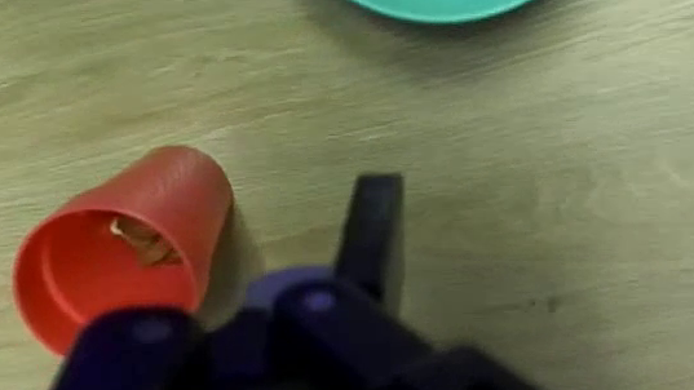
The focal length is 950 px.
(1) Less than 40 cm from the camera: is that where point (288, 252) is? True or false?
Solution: false
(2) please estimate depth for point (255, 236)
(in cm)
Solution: 50.6 cm
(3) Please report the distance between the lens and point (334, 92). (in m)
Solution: 0.474 m
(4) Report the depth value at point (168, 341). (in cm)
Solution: 11.1 cm
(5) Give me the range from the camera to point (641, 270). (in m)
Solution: 0.490 m
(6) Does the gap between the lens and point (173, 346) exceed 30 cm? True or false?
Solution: false
